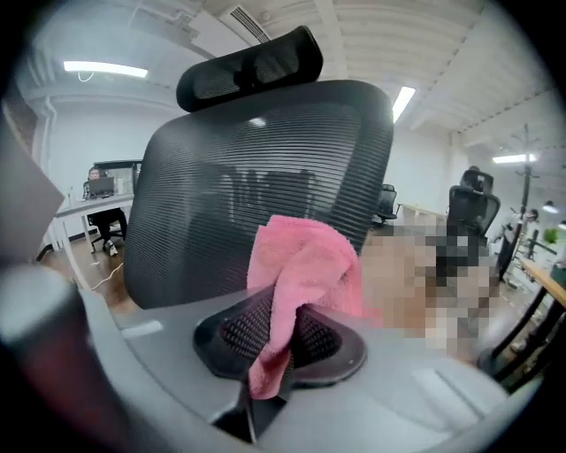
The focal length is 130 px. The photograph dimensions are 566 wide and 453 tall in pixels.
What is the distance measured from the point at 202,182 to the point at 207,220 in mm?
54

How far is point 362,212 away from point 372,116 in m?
0.116

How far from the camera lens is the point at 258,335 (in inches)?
3.09

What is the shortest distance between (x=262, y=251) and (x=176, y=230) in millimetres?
138

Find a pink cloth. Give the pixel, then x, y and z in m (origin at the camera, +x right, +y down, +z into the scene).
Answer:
(301, 264), at (0.013, 0.032, 0.099)

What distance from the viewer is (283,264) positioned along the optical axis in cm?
10.4

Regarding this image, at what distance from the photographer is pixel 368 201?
108 mm

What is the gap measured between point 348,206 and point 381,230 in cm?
358.2

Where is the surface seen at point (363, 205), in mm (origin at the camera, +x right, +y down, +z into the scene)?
(71, -16, 108)

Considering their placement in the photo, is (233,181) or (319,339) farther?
(233,181)

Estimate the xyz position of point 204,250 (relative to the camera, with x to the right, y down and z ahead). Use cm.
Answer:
(-9.0, 3.1, 13.7)

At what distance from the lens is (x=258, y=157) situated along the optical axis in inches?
5.42

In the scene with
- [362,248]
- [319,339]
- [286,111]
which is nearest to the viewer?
[319,339]

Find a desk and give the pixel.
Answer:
[103,208]

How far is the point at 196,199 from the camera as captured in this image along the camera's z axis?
0.493 ft

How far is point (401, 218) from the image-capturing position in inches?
108.69

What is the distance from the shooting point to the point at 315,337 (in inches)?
2.81

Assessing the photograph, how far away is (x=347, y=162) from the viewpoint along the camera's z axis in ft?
0.376

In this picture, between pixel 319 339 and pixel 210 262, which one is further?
pixel 210 262
